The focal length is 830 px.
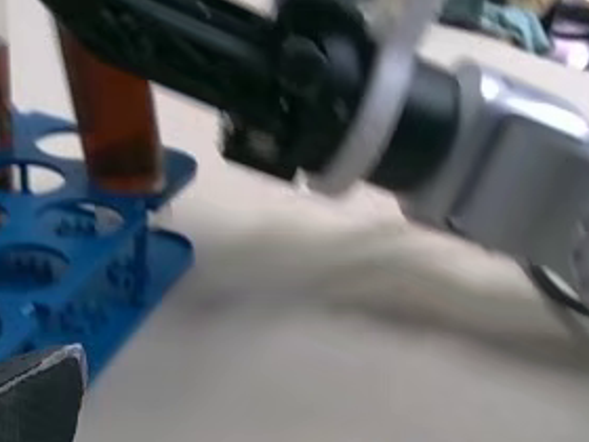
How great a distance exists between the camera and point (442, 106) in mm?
285

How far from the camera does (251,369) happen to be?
285mm

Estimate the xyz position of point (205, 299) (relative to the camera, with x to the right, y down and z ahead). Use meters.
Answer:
(-0.034, 0.031, 0.319)

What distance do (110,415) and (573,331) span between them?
18.4 cm

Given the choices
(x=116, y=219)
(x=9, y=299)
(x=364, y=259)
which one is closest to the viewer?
(x=9, y=299)

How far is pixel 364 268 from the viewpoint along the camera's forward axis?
1.157 feet

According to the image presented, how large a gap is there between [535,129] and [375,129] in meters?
0.057

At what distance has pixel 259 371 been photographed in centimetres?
28.4

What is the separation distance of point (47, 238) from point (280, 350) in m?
0.091

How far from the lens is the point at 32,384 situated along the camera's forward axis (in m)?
0.085

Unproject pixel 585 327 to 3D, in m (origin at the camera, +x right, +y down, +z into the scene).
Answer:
(0.118, 0.043, 0.331)

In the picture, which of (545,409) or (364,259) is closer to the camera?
(545,409)

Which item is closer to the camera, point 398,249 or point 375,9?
point 375,9

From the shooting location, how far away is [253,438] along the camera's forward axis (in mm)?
254

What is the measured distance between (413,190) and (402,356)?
2.39 inches

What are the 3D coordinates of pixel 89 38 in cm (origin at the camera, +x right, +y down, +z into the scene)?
(-6.4, -5.7, 26.6)

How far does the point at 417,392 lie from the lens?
0.926 ft

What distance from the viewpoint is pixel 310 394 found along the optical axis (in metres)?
0.276

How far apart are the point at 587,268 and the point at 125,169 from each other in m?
0.166

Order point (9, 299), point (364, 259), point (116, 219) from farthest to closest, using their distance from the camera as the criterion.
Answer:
1. point (364, 259)
2. point (116, 219)
3. point (9, 299)

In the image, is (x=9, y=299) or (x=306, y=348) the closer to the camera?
(x=9, y=299)

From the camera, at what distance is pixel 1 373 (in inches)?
3.34
